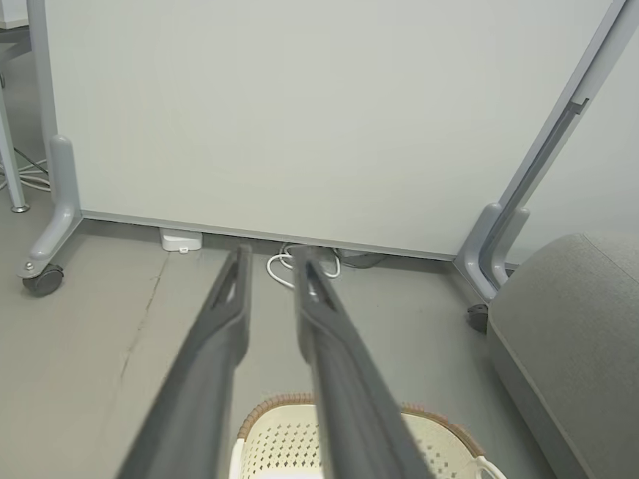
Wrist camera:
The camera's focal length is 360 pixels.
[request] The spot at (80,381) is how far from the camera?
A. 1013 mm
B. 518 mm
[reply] B. 518 mm
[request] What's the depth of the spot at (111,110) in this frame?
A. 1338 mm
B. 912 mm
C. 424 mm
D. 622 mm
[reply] D. 622 mm
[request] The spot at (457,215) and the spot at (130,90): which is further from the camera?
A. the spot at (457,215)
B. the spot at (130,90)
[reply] A. the spot at (457,215)
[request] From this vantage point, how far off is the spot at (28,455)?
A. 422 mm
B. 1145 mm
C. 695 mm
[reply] A. 422 mm
